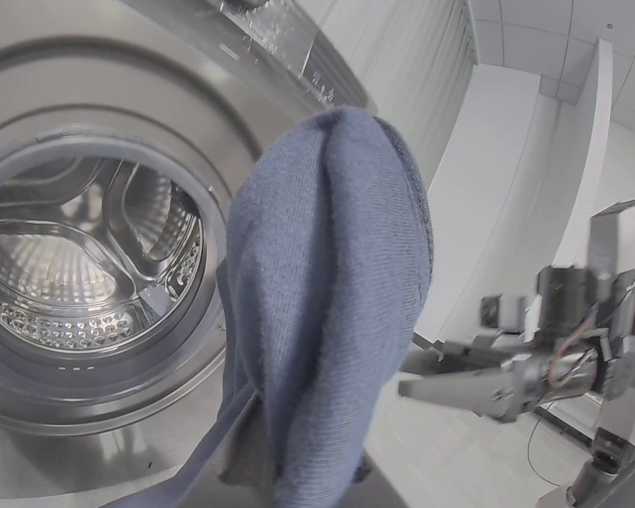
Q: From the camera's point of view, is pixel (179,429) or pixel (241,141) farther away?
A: pixel (179,429)
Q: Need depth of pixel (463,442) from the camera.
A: 109.1cm
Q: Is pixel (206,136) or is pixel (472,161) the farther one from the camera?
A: pixel (472,161)
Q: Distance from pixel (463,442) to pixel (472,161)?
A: 224.9cm
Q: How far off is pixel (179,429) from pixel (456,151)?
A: 280.3cm
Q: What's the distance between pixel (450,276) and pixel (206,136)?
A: 246.6cm
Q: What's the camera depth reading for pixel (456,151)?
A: 230.6cm
